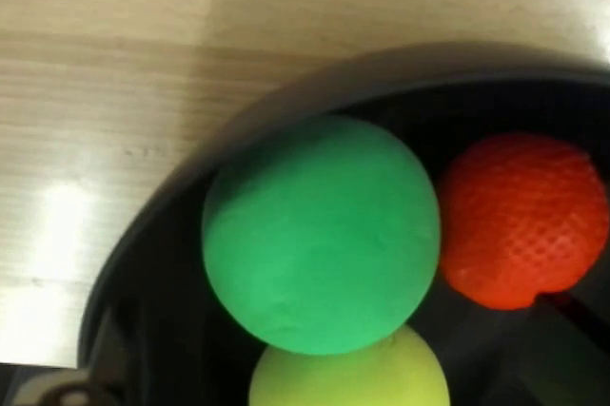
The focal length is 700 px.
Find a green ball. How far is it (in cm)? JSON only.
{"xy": [322, 203], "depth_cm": 14.1}
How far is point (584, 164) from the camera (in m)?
0.16
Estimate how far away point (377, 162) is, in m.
0.14
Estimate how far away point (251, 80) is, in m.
0.18
